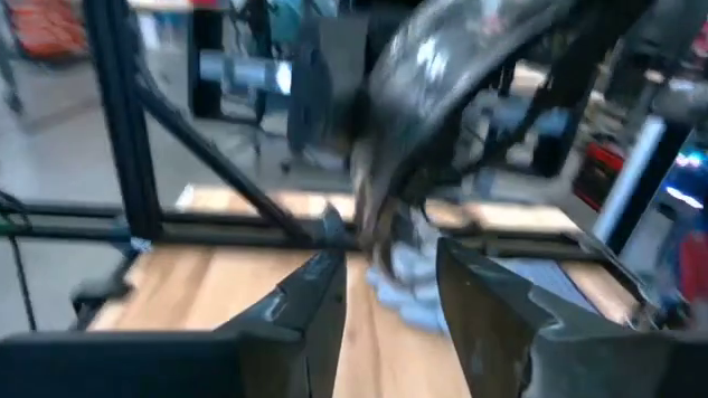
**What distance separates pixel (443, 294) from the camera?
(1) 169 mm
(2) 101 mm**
2

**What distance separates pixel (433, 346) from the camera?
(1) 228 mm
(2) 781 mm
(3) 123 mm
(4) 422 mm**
4

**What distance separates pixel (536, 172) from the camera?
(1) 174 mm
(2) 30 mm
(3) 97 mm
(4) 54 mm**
1

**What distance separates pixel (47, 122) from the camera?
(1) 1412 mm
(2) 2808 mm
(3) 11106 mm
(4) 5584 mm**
2

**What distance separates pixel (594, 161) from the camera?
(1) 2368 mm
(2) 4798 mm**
1

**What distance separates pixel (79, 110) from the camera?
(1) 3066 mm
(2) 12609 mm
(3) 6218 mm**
1

